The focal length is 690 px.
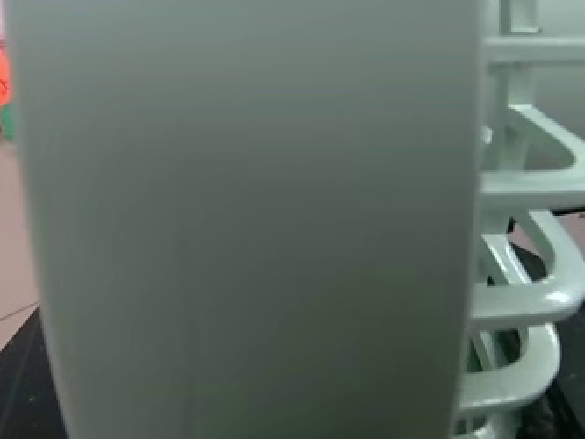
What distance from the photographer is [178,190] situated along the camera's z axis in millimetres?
54

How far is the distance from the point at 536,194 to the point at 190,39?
1.36 inches

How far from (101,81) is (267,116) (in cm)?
1.3

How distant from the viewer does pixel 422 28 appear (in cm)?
5.3

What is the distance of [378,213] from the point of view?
0.06 metres

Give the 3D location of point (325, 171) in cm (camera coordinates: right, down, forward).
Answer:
(0.3, -0.4, 5.5)

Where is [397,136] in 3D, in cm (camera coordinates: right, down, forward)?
(0.8, -0.7, 5.5)

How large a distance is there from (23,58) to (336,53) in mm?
24

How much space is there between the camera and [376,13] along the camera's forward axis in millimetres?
52

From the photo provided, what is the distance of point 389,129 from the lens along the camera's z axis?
54 millimetres

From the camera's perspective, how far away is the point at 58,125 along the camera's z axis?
5.2 centimetres

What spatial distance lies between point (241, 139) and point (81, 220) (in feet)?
0.05

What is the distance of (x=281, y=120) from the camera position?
5.3 centimetres

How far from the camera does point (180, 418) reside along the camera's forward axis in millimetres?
63

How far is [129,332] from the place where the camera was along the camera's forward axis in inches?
2.34

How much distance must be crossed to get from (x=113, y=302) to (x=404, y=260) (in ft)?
0.08

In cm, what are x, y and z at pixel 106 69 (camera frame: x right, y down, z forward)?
(-1.4, -1.1, 5.1)
